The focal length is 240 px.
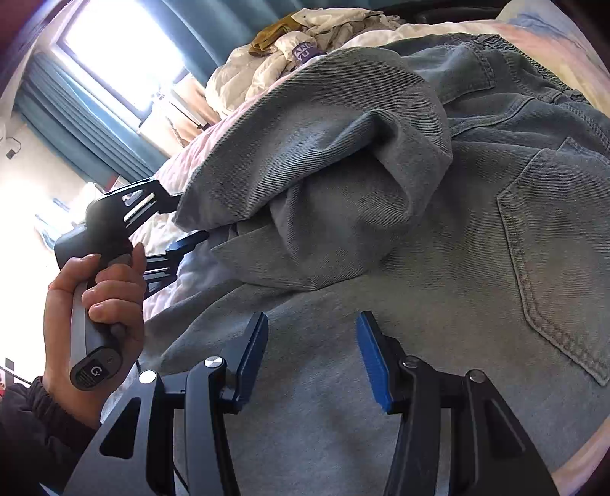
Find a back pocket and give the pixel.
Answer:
[557,251]

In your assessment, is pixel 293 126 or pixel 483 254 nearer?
pixel 483 254

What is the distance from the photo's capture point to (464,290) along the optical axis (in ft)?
0.346

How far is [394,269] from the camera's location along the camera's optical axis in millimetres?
130

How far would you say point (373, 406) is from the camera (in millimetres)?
100

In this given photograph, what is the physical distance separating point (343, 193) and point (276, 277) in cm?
7.3

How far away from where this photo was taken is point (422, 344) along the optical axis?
10.6 centimetres

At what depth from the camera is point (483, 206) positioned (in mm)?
113

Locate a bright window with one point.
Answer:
(126, 49)

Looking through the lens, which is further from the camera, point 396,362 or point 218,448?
point 396,362

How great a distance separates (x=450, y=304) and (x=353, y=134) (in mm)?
100

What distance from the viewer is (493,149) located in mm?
115

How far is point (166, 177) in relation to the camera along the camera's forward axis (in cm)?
44.1

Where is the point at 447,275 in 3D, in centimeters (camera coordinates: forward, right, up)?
(11.4, 7.6, -1.1)

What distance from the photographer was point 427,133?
0.092 meters

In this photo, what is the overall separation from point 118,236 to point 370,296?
217mm

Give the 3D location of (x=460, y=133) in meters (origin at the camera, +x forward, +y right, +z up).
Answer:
(0.138, 0.119, 0.098)

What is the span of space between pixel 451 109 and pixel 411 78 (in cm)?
9.7

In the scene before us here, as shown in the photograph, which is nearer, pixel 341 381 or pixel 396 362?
pixel 396 362
